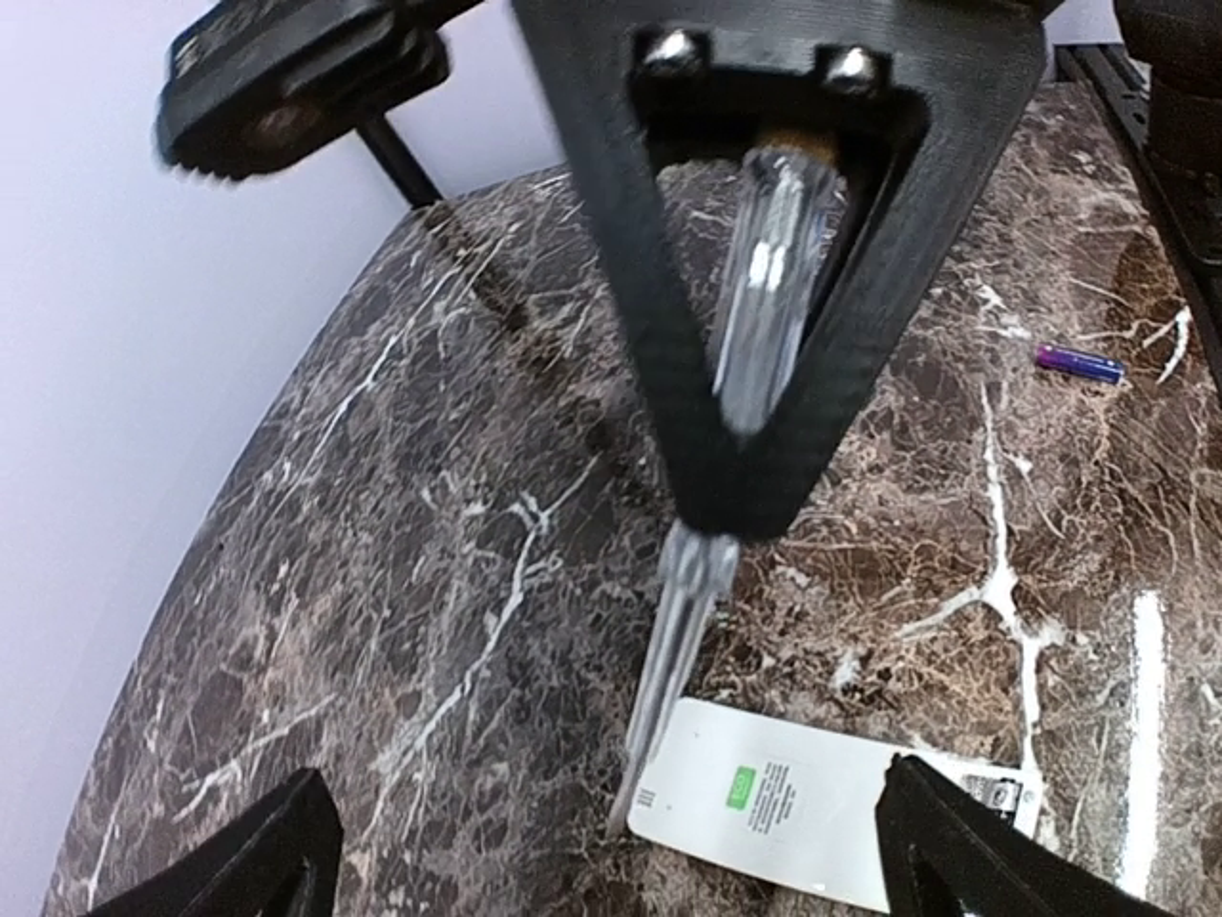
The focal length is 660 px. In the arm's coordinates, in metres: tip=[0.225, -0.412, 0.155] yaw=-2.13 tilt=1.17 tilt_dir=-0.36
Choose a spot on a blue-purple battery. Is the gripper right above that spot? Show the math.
Blue-purple battery: at (1096, 367)
Spot straight below the gripper: (771, 860)
Error right in the image ≈ 0.179 m
Error up in the image ≈ 0.160 m
Image right, in the arm's axes = (cos(yaw), sin(yaw)) = (cos(-2.13), sin(-2.13)) = (-0.531, -0.848)
Image up, in the arm's axes = (-sin(yaw), cos(yaw)) = (0.848, -0.531)
Move = error right × image right + error up × image up = 0.179 × (-0.531, -0.848) + 0.160 × (0.848, -0.531) = (0.041, -0.237) m
Goal = tip + move = (0.225, -0.412) + (0.041, -0.237) = (0.266, -0.649) m
Distance to move = √(0.041² + (-0.237)²) = 0.241 m
Lined up (within 0.02 m)? 0.241 ≥ 0.02, so no
